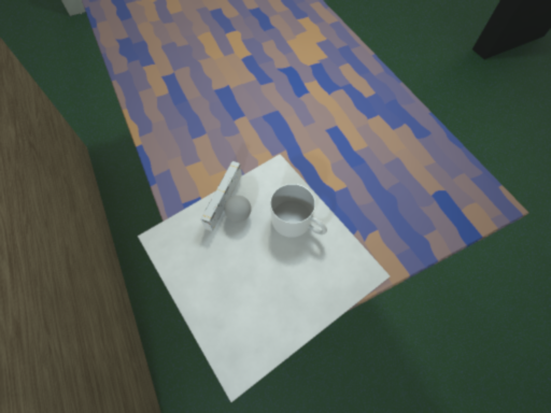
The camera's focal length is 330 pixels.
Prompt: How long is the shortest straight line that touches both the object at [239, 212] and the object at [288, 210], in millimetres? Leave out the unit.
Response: 42

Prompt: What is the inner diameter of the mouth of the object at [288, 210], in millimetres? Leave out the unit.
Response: 86

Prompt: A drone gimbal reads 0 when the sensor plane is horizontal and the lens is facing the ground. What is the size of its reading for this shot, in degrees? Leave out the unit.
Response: 29

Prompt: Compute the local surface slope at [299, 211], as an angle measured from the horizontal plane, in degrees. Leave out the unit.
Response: 1

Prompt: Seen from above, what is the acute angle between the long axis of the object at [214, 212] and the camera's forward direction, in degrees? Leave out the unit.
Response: 21

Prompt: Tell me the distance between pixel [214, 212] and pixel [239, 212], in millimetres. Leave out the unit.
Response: 51

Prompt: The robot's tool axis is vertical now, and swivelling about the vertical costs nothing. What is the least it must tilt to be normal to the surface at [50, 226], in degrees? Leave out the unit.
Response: 90

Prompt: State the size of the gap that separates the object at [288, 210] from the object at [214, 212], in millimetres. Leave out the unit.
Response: 101

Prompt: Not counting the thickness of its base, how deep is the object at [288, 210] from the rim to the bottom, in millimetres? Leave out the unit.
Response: 65

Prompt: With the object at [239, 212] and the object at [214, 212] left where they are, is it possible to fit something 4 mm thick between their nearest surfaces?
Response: yes

